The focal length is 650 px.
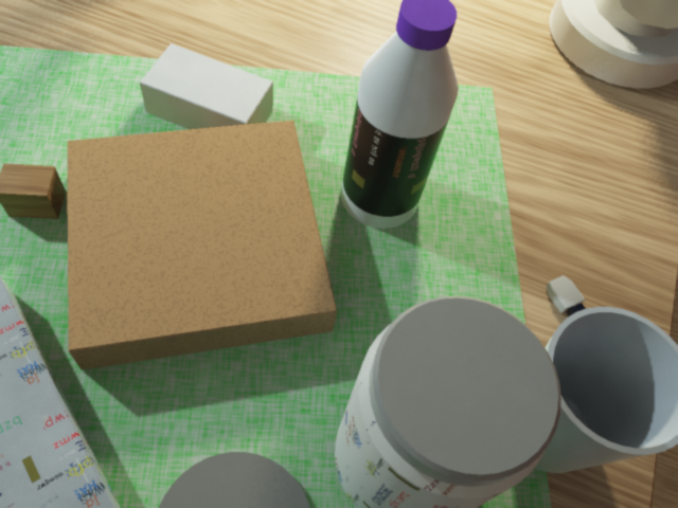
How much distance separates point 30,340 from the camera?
37.1 cm

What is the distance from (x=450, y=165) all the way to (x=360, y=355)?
173 mm

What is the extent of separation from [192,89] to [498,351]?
30.5 centimetres

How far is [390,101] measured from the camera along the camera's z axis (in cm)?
36.0

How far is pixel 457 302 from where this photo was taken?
0.932 ft

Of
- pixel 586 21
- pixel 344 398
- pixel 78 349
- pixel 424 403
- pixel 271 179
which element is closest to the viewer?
pixel 424 403

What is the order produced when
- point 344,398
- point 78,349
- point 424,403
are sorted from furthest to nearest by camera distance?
point 344,398 > point 78,349 > point 424,403

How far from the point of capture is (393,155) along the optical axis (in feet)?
1.284

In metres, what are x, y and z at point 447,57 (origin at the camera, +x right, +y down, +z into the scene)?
(0.059, -0.107, 0.355)

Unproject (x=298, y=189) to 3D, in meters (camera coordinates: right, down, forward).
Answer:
(-0.027, -0.043, 0.433)

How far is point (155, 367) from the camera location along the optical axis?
39.4cm

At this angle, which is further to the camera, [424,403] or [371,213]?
[371,213]

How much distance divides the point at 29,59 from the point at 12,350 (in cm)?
25.8

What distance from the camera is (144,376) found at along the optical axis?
15.40 inches

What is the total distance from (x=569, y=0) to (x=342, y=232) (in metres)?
0.299

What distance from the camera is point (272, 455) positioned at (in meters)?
0.375

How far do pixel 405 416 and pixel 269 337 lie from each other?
0.163 meters

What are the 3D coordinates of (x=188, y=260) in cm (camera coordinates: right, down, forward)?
(-9.2, 0.4, 39.8)

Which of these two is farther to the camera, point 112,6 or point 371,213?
point 112,6

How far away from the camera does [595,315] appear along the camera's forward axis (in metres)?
0.337

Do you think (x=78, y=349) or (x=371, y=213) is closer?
(x=78, y=349)

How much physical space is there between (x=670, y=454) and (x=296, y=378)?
3.802ft

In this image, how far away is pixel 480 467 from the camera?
0.249 meters
